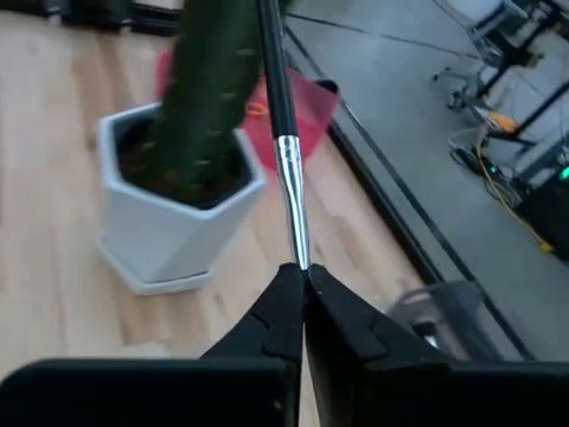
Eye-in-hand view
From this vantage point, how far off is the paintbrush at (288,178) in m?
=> 0.112 m
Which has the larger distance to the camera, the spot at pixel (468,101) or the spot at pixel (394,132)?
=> the spot at pixel (468,101)
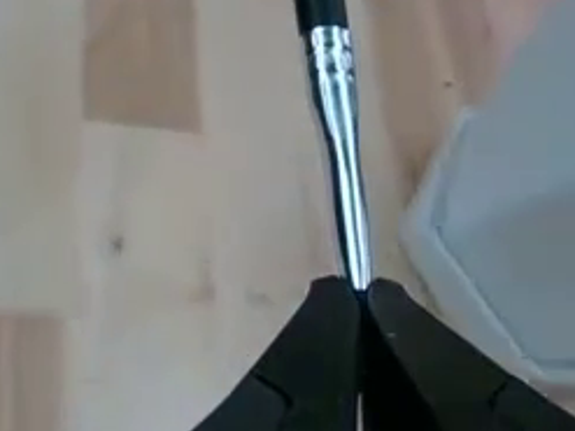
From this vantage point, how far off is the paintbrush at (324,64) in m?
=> 0.113 m
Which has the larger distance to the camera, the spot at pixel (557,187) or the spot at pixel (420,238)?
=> the spot at pixel (420,238)
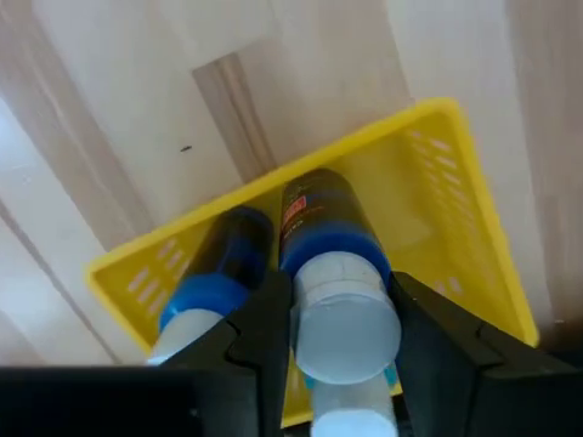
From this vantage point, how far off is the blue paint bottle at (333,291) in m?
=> 0.089 m
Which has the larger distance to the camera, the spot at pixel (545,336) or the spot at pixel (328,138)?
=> the spot at pixel (545,336)
